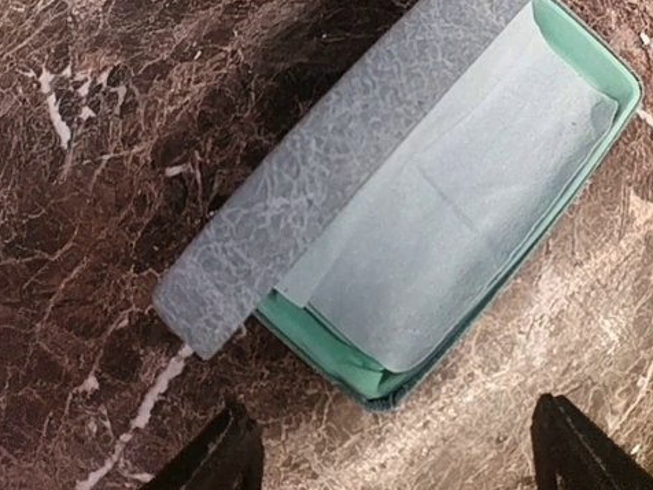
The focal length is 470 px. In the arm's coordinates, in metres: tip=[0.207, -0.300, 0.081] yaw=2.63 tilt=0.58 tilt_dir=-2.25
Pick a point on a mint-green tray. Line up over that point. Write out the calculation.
Mint-green tray: pixel (376, 387)
Where the gripper would land: (378, 361)
Gap right in the picture ≈ -0.001 m
Gap up in the picture ≈ -0.010 m
Picture right, in the arm's axes = (cos(yaw), sin(yaw)) = (cos(2.63), sin(2.63)) = (-0.872, 0.490)
Picture up, in the arm's axes = (-sin(yaw), cos(yaw)) = (-0.490, -0.872)
Move = gap right × picture right + gap up × picture up = -0.001 × (-0.872, 0.490) + (-0.010) × (-0.490, -0.872) = (0.006, 0.008) m
New position = tip + move = (0.207, -0.300) + (0.006, 0.008) = (0.213, -0.292) m
Length of the move = √(0.006² + 0.008²) = 0.010 m
Already lined up (within 0.02 m)? 0.010 < 0.02, so yes
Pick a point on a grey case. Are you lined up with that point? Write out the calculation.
Grey case: pixel (287, 202)
Where the gripper would land: (378, 361)
Gap right in the picture ≈ -0.021 m
Gap up in the picture ≈ 0.048 m
Picture right, in the arm's axes = (cos(yaw), sin(yaw)) = (cos(2.63), sin(2.63)) = (-0.872, 0.490)
Picture up, in the arm's axes = (-sin(yaw), cos(yaw)) = (-0.490, -0.872)
Move = gap right × picture right + gap up × picture up = -0.021 × (-0.872, 0.490) + 0.048 × (-0.490, -0.872) = (-0.005, -0.052) m
New position = tip + move = (0.207, -0.300) + (-0.005, -0.052) = (0.202, -0.352) m
Length of the move = √((-0.005)² + (-0.052)²) = 0.052 m
Lined up (within 0.02 m)? 0.052 ≥ 0.02, so no
